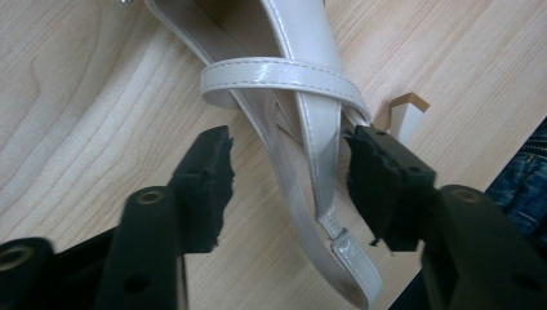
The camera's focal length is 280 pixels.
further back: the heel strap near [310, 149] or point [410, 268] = point [410, 268]
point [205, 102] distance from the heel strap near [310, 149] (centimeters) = 9.0
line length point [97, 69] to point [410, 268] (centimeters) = 22.9
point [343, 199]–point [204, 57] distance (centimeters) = 11.8
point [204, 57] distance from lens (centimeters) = 15.0
